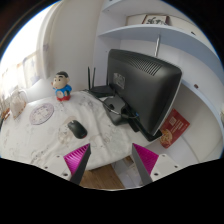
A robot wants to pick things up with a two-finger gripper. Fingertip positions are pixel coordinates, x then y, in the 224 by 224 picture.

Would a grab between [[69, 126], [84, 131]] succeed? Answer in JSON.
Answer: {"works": false, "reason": "too_narrow"}

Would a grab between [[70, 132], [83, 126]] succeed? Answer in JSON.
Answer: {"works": true}

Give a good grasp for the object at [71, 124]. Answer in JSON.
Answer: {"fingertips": [[70, 133], [83, 124]]}

